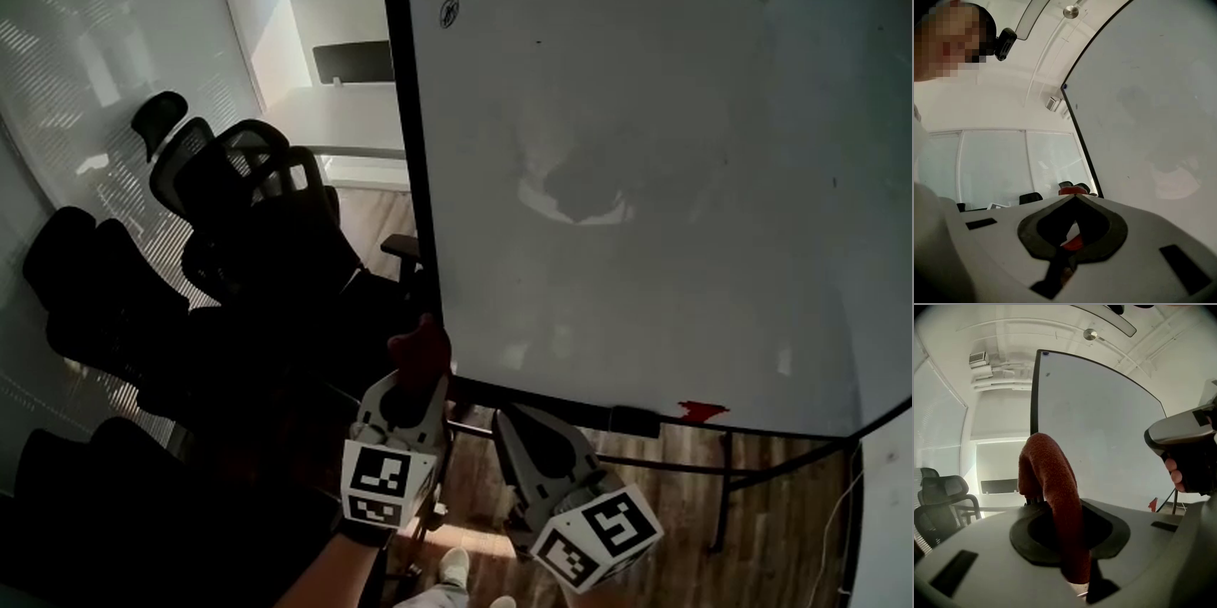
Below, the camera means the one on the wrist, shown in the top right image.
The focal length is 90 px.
Does the surface at (1130,125) appear closer to the camera than the surface at (1031,121) in this picture?
A: Yes
B: No

A

Let me know the depth of the surface at (1117,208).
A: 31 mm
B: 14 mm
C: 67 mm
D: 6 mm

C

Please determine how far apart the surface at (1143,155) and the surface at (1110,177) are.
A: 997 mm
B: 239 mm
C: 488 mm
D: 117 mm

D

Need depth of the surface at (1081,73) from the camera.
A: 301 mm
B: 640 mm

A

